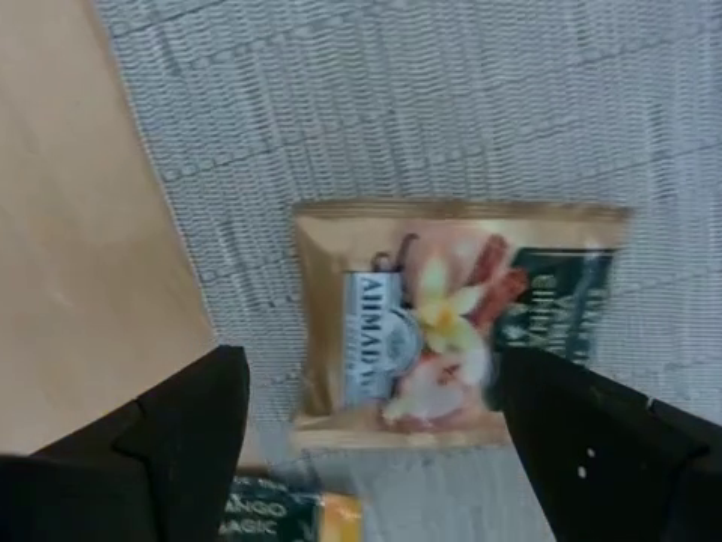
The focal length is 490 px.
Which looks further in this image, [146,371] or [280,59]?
[146,371]

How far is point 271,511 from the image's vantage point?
13.8 centimetres

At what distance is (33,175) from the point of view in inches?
4.37

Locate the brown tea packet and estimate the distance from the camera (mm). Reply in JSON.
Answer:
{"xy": [459, 325], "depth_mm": 117}

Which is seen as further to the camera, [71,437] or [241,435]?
[241,435]

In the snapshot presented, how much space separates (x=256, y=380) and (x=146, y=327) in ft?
0.106

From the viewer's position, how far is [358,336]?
115 millimetres

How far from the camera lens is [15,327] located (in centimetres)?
12.2

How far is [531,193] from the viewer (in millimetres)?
124

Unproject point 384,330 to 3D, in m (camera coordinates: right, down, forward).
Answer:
(0.005, 0.014, 0.115)

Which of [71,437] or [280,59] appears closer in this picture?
[71,437]

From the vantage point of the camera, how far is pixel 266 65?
10.9 cm

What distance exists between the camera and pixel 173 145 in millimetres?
112

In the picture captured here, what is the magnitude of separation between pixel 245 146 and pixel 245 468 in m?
0.091

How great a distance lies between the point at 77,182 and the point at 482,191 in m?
0.098

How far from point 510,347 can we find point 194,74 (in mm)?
97

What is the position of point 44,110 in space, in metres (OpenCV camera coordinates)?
(-0.073, -0.037, 0.107)

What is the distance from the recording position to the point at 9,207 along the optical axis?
11.3 centimetres
